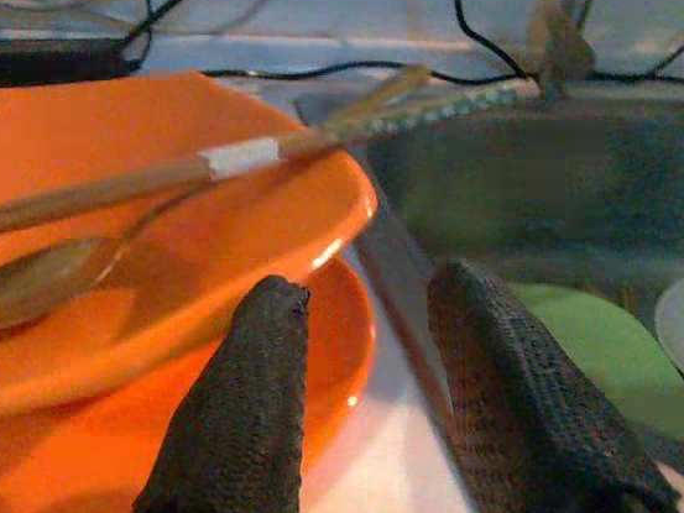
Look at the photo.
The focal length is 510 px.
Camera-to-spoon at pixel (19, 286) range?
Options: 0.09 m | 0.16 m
0.16 m
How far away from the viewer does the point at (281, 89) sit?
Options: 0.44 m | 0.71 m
0.44 m
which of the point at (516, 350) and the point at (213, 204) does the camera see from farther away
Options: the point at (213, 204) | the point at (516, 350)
the point at (213, 204)
